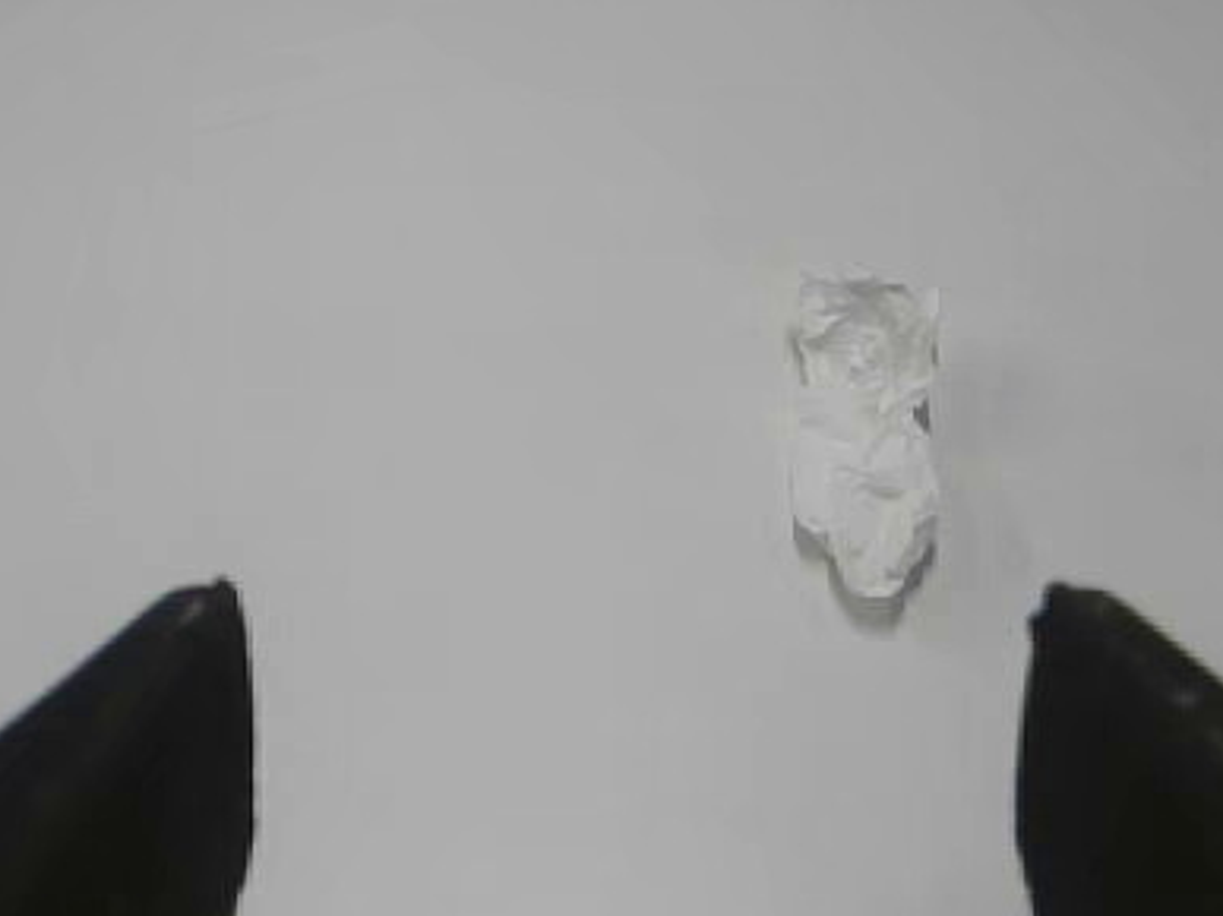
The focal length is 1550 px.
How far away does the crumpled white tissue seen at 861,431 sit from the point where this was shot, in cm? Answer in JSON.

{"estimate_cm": 40.6}

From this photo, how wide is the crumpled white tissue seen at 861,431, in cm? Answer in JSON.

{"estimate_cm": 3.6}

